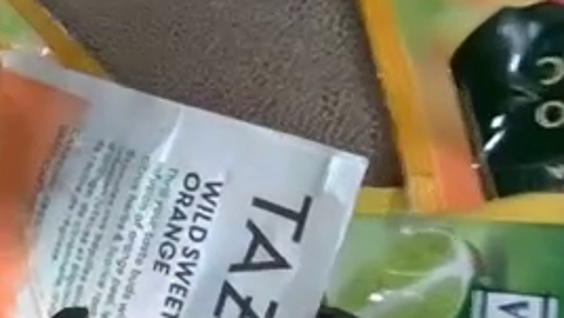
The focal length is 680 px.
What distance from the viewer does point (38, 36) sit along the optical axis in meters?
0.15

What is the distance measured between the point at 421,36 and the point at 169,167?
4.8 cm

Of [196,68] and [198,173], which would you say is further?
[196,68]

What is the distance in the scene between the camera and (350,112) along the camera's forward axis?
131 mm

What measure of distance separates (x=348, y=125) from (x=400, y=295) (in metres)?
0.03

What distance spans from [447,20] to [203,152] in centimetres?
4.6

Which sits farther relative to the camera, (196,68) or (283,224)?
(196,68)

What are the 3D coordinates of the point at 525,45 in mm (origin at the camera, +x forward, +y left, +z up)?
(121, -38, 18)

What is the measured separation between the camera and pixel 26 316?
123mm

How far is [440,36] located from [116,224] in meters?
0.06

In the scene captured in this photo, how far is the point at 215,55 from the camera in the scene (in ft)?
0.45

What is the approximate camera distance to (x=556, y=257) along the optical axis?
4.65 inches

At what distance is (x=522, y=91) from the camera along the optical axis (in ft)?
0.40

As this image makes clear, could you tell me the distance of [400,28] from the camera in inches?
5.00

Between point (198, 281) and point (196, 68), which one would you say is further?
point (196, 68)

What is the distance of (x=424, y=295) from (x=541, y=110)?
35 mm

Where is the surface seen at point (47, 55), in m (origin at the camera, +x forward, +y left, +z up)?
(0.142, 0.050, 0.022)

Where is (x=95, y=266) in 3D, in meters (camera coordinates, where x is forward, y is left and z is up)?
(0.117, 0.033, -0.019)

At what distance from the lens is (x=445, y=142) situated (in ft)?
0.41

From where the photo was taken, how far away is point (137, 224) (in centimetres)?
11.6
